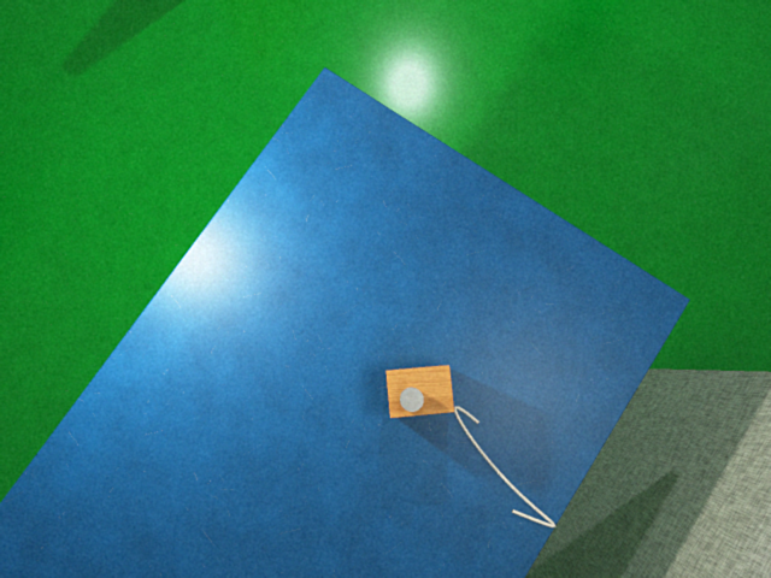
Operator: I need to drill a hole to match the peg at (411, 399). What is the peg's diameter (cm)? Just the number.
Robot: 3.3
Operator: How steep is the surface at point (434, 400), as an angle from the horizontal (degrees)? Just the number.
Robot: 0
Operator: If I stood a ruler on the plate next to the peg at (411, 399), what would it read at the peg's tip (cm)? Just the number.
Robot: 1.7
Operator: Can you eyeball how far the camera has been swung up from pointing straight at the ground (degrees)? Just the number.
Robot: 8
